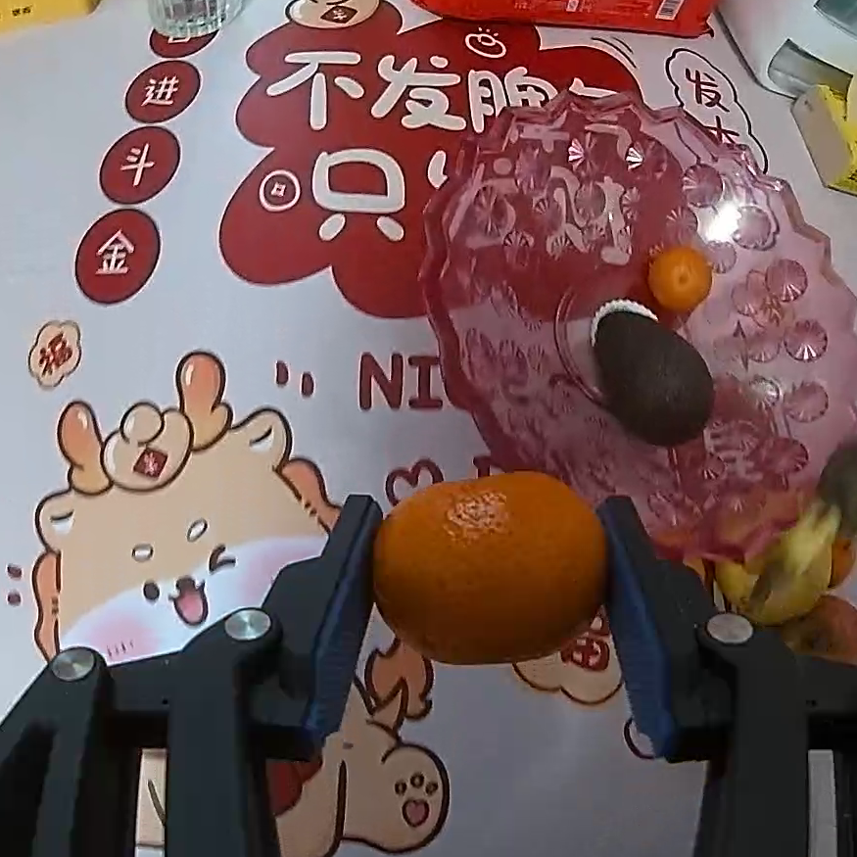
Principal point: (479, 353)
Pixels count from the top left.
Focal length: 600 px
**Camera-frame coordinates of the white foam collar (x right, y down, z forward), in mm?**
[84, -33, 340]

